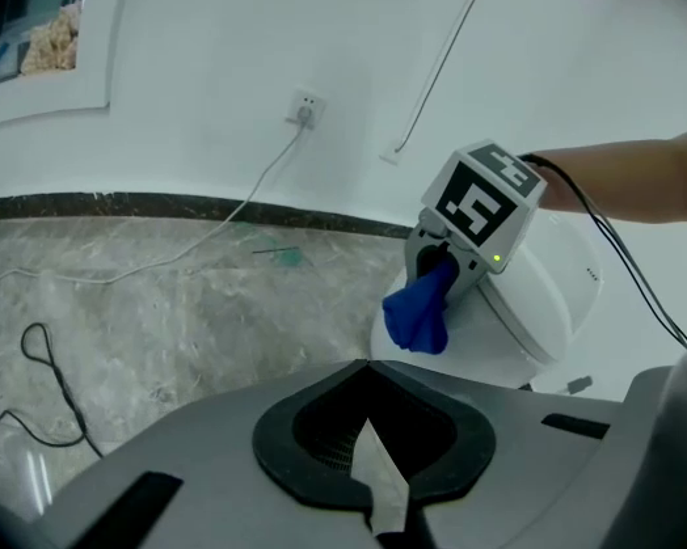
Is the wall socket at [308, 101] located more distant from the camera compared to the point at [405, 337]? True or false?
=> True.
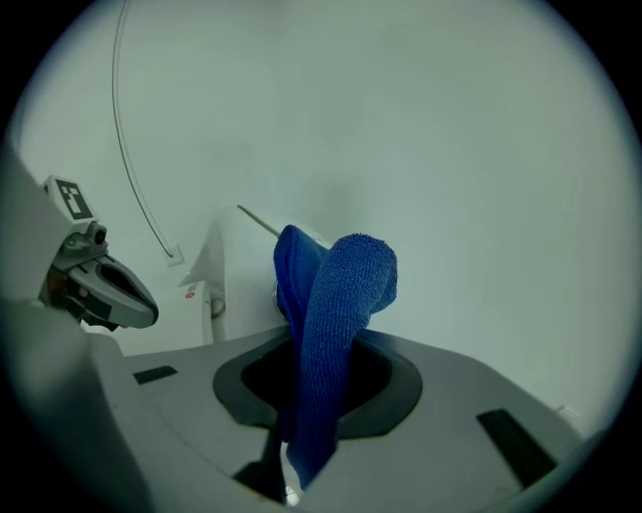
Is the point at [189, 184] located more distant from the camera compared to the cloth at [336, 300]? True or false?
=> True.
